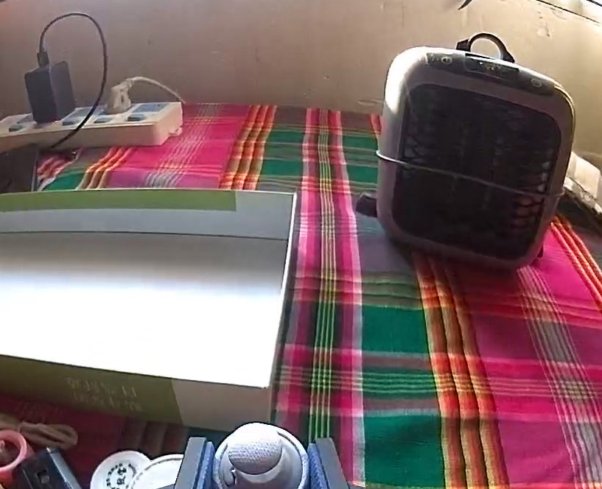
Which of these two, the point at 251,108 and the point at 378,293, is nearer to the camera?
the point at 378,293

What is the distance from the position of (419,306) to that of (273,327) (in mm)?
88

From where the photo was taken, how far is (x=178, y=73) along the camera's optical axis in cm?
56.6

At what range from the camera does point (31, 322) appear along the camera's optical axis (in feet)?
0.739

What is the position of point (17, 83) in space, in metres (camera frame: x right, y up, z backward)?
(-0.411, 0.268, -0.561)

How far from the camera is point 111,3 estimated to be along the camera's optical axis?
513mm

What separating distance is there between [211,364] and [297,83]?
0.450 metres

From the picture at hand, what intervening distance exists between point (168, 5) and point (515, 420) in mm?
581

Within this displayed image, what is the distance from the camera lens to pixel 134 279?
0.259 metres

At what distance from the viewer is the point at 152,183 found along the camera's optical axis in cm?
35.8

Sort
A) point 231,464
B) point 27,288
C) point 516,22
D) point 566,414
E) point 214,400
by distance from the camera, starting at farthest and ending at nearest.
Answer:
1. point 516,22
2. point 27,288
3. point 566,414
4. point 214,400
5. point 231,464

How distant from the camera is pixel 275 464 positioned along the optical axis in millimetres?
94

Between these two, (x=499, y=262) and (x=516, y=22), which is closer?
(x=499, y=262)

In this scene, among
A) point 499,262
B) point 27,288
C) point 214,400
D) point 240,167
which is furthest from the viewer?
point 240,167

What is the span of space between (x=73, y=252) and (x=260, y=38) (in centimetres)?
38.8

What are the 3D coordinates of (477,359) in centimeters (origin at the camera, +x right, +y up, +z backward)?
(9.5, -5.7, -22.4)

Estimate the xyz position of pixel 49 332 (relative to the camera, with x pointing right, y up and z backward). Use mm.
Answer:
(-139, -44, -220)

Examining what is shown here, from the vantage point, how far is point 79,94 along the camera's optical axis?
1.902 ft

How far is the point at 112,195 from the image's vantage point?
282mm

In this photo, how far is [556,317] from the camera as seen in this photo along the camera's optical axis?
25.8 centimetres

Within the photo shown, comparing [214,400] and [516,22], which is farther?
[516,22]

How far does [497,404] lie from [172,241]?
0.714 feet

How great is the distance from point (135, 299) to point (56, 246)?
0.092m
